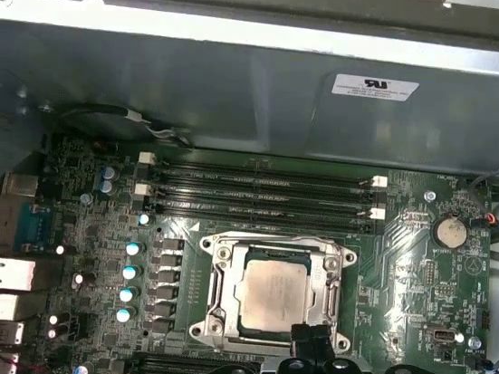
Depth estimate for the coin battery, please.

23.7cm

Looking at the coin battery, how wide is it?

2.3cm

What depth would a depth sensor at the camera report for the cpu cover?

22.7cm

